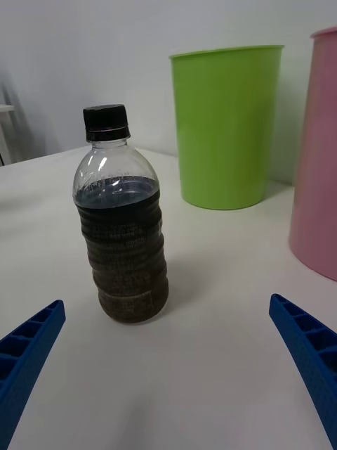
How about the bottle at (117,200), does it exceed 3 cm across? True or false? true
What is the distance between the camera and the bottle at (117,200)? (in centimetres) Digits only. 19.4
